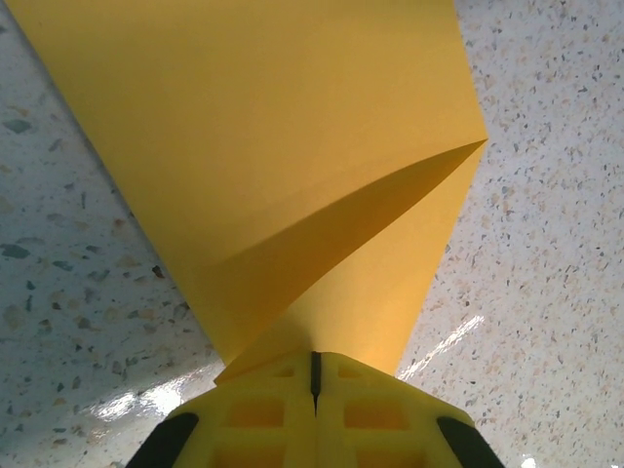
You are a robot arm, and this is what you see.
Compared with the surface at 55,119, the surface at 538,273 is farther from the lens by 0.08 m.
Relative to the camera, the surface at 19,418 sits at a depth of 0.09 m.
Seen from the camera, the surface at 512,312 lies at a depth of 0.15 m.
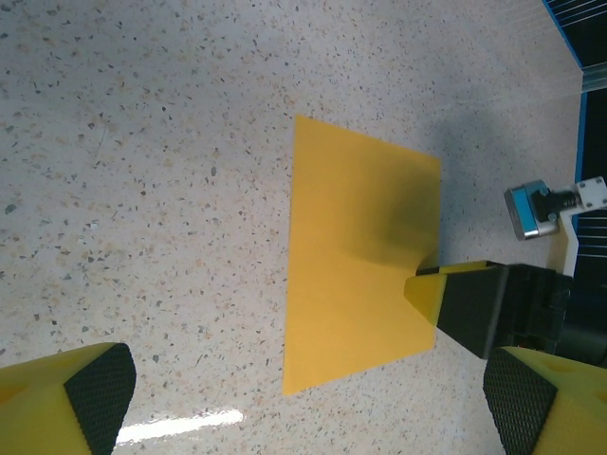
Compared with the surface at 110,97, the surface at 395,157 is farther from the lens by 0.15 m.
Relative to the camera, the surface at 490,272 sits at a depth of 0.23 m.
Seen from the camera, the surface at 156,280 lies at a depth of 0.19 m.
